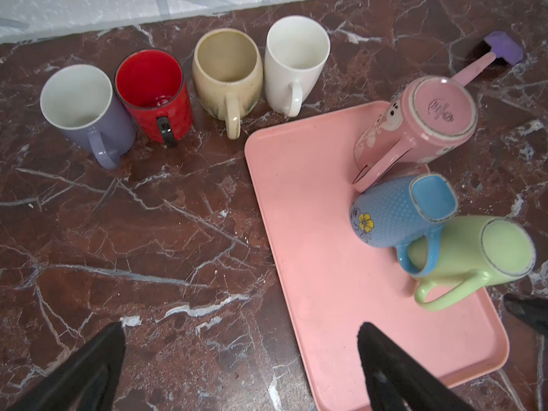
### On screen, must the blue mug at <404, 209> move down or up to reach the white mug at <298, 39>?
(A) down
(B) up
B

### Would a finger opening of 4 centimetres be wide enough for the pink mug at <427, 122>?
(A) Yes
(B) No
B

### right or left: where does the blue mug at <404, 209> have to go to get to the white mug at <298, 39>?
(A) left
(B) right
A

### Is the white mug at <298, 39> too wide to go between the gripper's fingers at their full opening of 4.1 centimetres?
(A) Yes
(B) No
A

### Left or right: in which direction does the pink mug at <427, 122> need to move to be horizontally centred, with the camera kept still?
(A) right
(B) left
B

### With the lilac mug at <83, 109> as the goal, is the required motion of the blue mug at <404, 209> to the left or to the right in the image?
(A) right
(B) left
B

